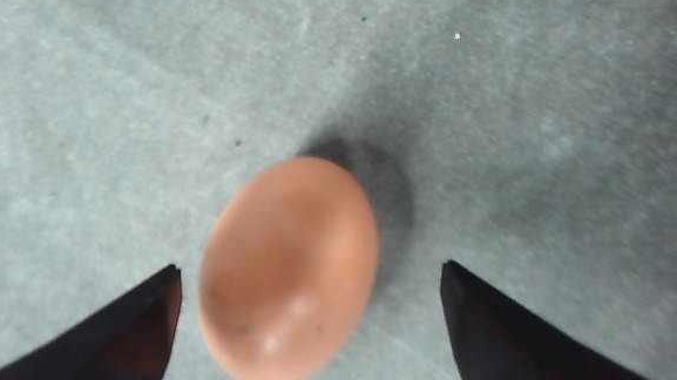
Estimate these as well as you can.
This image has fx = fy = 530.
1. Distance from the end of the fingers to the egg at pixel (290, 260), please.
0.4 inches
